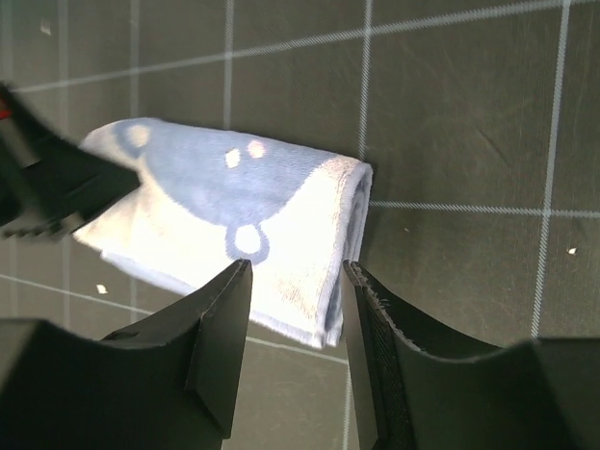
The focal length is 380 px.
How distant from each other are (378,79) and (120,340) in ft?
0.719

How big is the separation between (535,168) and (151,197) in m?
0.269

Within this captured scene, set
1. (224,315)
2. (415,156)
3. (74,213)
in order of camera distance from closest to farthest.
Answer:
(224,315) → (415,156) → (74,213)

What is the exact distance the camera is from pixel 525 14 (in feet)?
0.645

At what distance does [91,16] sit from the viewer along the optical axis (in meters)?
0.354

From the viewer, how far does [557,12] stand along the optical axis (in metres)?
0.191

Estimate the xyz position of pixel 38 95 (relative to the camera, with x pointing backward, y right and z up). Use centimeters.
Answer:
(-40.2, -28.1, 13.9)

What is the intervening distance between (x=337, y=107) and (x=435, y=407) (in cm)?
21.9

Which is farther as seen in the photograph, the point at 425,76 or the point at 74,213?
the point at 74,213

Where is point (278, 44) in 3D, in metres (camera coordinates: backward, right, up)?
(-0.265, -0.015, 0.128)

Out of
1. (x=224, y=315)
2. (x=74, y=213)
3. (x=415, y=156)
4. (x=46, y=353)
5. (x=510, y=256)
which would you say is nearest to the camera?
(x=46, y=353)

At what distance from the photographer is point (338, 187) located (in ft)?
0.755

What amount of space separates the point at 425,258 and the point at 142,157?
233mm

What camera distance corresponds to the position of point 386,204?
23.7cm

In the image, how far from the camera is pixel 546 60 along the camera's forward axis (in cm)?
19.4

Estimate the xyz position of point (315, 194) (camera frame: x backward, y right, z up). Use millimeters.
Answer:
(-238, 10, 19)

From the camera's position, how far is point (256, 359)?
291 millimetres

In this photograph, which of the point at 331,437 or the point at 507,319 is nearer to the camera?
the point at 507,319

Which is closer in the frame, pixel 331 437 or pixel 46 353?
pixel 46 353

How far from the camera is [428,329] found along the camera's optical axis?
0.081 metres

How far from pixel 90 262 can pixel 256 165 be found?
23.0 cm

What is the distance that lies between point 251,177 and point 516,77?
0.168m

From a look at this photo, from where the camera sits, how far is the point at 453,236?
22.1cm
